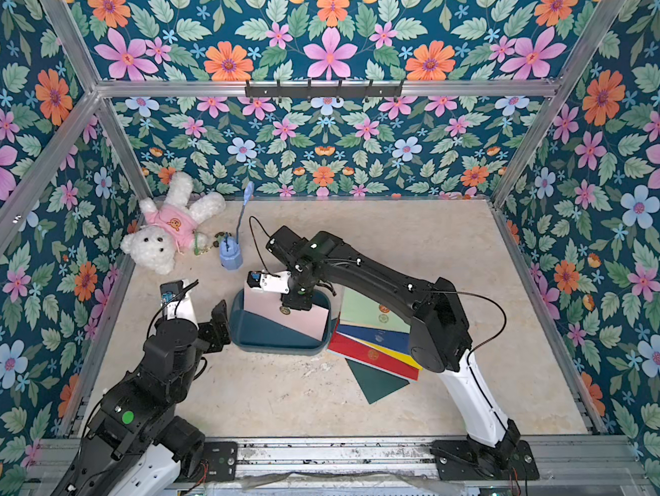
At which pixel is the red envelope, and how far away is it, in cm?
(342, 345), 91.6 cm
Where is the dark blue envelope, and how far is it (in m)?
(402, 341), 0.912 m
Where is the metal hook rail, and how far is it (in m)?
(339, 91), 0.932 m
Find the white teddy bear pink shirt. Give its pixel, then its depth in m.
(170, 229), 1.042 m
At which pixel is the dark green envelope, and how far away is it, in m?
(374, 384), 0.856 m
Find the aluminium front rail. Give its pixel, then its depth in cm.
(266, 472), 74.0 cm
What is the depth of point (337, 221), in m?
1.17
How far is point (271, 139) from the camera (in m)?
1.09
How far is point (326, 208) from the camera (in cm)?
120.1
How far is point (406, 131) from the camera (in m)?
1.07
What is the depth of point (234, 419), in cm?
81.3
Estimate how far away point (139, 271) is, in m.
1.04
